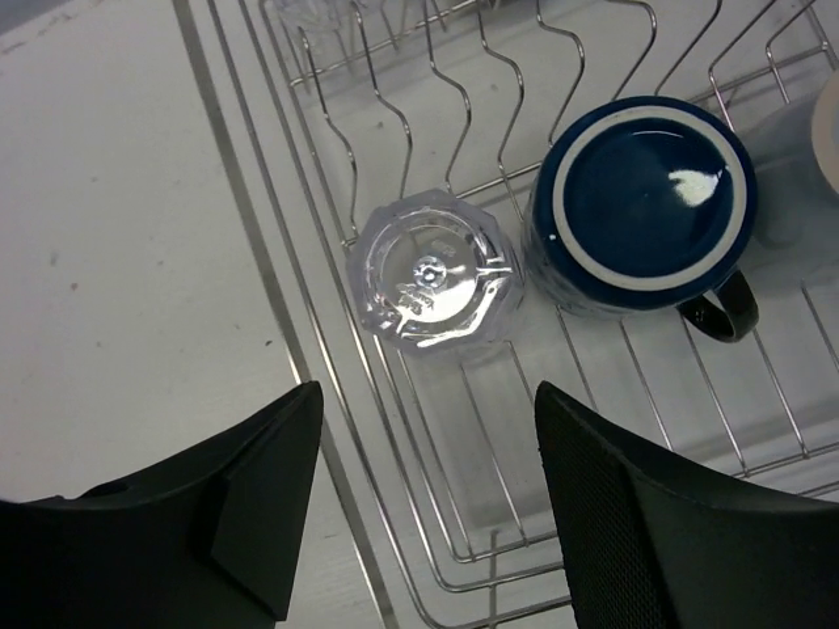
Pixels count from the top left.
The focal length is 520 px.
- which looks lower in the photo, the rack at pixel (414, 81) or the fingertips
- the fingertips
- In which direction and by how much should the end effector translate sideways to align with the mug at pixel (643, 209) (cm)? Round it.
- right by 8 cm
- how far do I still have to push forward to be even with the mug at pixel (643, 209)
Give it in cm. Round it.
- 7 cm
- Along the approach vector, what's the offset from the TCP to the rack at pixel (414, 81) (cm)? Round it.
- 24 cm
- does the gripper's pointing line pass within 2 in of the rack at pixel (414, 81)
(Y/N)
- Y
